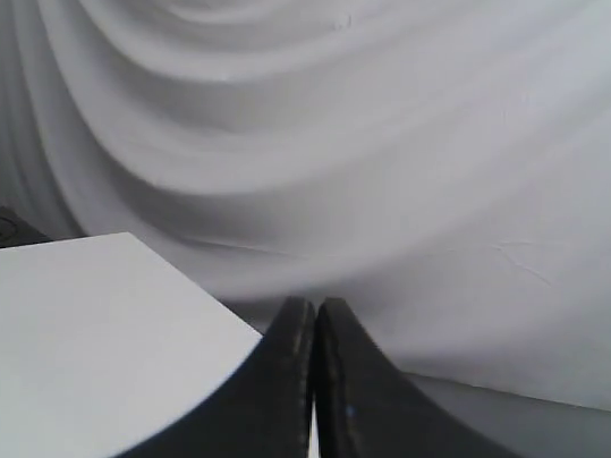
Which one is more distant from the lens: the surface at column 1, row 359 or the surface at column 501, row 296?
The surface at column 501, row 296
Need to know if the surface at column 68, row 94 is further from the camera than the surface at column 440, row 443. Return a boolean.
True
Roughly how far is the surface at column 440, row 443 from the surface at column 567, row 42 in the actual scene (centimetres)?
77.8 cm
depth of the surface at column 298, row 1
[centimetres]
88.7 cm
